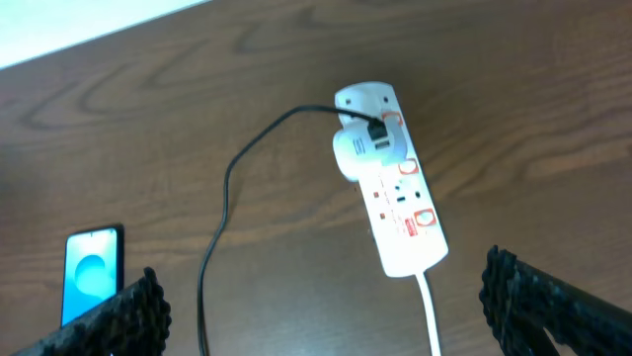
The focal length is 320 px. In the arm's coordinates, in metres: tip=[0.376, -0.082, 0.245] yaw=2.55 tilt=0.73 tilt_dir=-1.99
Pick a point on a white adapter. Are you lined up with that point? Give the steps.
White adapter: pixel (380, 164)
Spot straight below the gripper: (350, 279)
Error right in the image ≈ 0.033 m
Error up in the image ≈ 0.104 m
Image right, in the arm's axes = (cos(yaw), sin(yaw)) = (cos(2.55), sin(2.55)) = (-0.830, 0.558)
Image up, in the arm's axes = (-sin(yaw), cos(yaw)) = (-0.558, -0.830)
Move = error right × image right + error up × image up = 0.033 × (-0.830, 0.558) + 0.104 × (-0.558, -0.830) = (-0.085, -0.068) m
New position = tip + move = (0.376, -0.082) + (-0.085, -0.068) = (0.291, -0.150) m
Distance to move = √((-0.085)² + (-0.068)²) = 0.109 m
Lined up (within 0.02 m)? 0.109 ≥ 0.02, so no
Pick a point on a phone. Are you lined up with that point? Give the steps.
Phone: pixel (93, 263)
Spot straight below the gripper: (350, 279)
Error right in the image ≈ -0.305 m
Error up in the image ≈ 0.012 m
Image right, in the arm's axes = (cos(yaw), sin(yaw)) = (cos(2.55), sin(2.55)) = (-0.830, 0.558)
Image up, in the arm's axes = (-sin(yaw), cos(yaw)) = (-0.558, -0.830)
Move = error right × image right + error up × image up = -0.305 × (-0.830, 0.558) + 0.012 × (-0.558, -0.830) = (0.246, -0.180) m
New position = tip + move = (0.376, -0.082) + (0.246, -0.180) = (0.622, -0.262) m
Distance to move = √(0.246² + (-0.180)²) = 0.305 m
Lined up (within 0.02 m)? 0.305 ≥ 0.02, so no
